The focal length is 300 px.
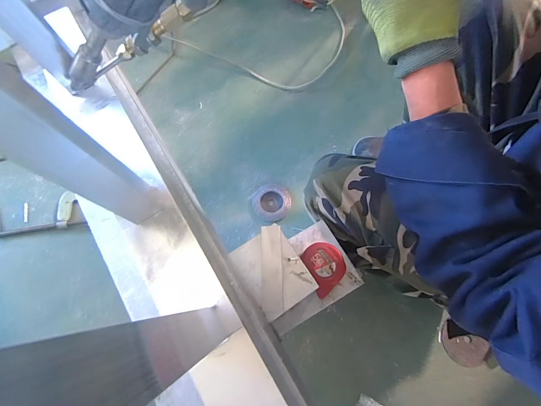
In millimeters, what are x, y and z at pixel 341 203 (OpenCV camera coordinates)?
(112, 0, 474)

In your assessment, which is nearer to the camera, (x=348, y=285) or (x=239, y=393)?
(x=239, y=393)

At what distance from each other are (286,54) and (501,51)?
0.604 meters

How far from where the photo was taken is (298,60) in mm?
859

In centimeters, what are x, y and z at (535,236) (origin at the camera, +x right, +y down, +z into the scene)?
(22.8, 2.8, 25.9)

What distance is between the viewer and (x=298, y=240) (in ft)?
1.584

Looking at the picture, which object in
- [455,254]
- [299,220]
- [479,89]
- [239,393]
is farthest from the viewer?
[299,220]

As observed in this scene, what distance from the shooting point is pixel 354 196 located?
467 mm

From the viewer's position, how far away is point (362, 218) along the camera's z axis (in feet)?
1.513

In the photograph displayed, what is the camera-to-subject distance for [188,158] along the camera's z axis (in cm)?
77.4

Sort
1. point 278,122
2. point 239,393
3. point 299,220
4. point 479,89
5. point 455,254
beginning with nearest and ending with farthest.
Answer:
point 239,393 → point 455,254 → point 479,89 → point 299,220 → point 278,122

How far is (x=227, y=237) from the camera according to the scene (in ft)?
2.376

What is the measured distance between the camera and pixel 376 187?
46.1 centimetres

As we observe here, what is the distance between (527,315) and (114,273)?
0.351m

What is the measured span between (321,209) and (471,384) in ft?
1.650

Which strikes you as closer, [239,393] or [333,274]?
[239,393]

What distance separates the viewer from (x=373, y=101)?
31.57 inches

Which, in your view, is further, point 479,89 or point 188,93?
point 188,93

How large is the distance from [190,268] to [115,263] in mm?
102

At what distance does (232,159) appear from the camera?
77.6 cm

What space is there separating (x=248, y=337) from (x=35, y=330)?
68.6cm

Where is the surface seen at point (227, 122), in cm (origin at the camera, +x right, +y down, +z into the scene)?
(-11.5, -21.8, 81.0)

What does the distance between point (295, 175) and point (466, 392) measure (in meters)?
0.587
